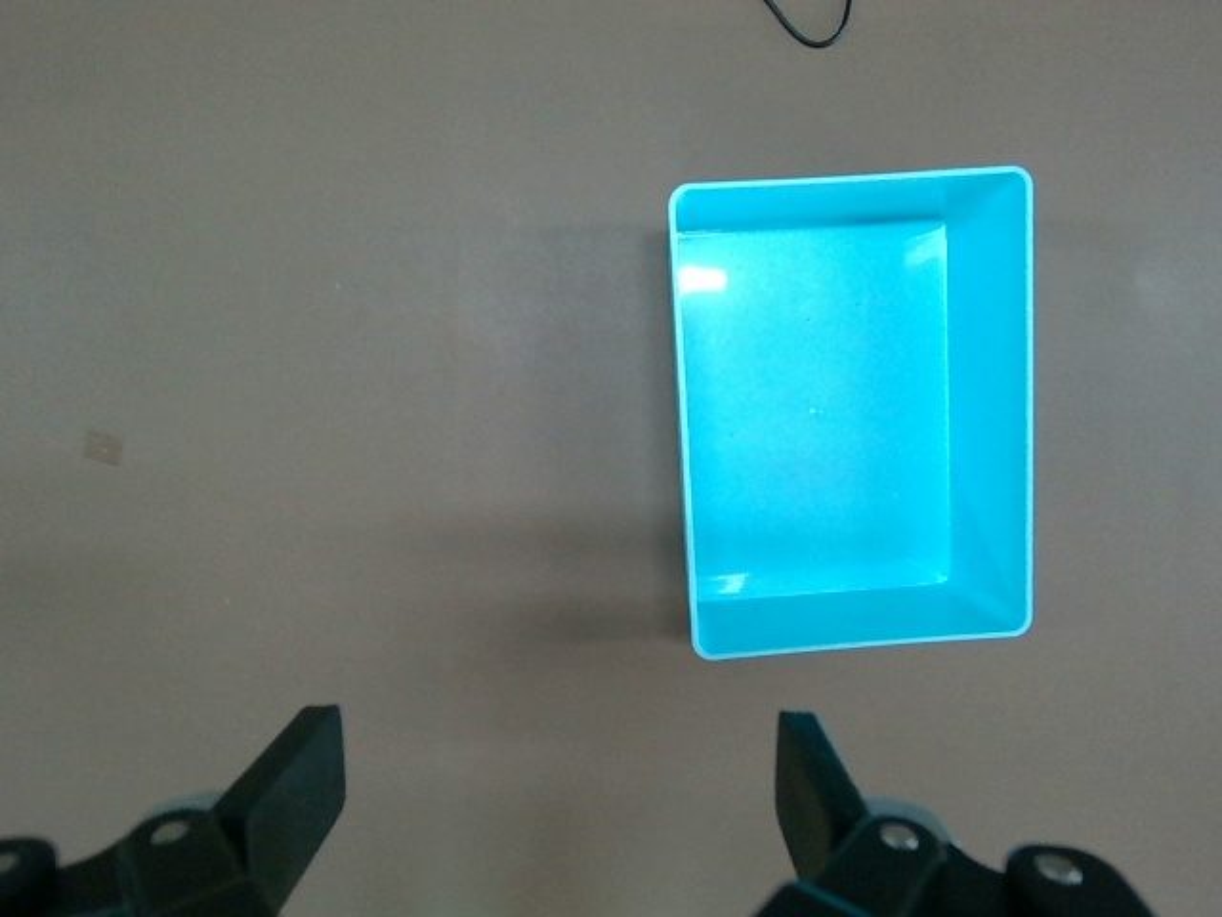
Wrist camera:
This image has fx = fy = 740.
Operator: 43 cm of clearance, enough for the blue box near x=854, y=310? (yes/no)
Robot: yes
